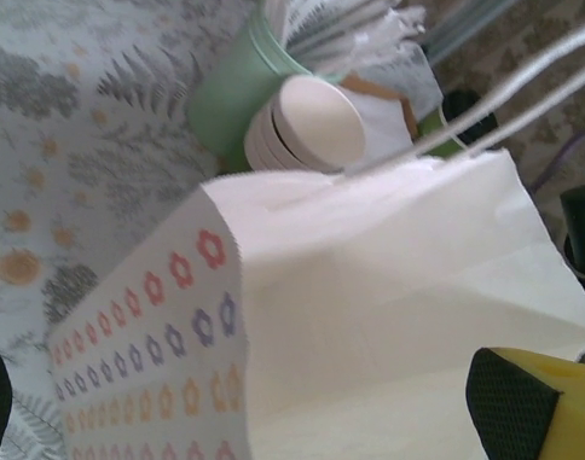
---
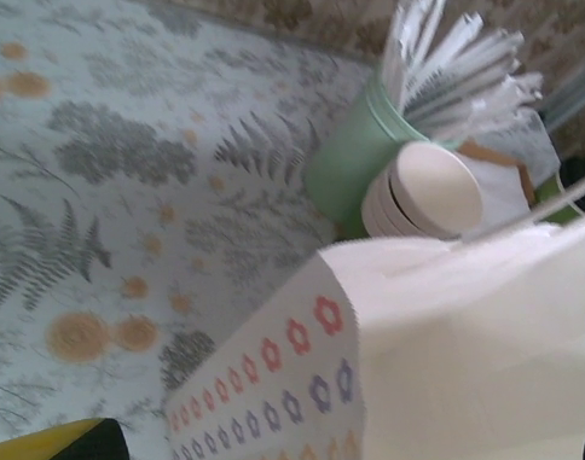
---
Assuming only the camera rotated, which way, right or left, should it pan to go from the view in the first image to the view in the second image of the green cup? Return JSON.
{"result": "left"}
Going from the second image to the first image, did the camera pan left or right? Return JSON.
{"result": "right"}
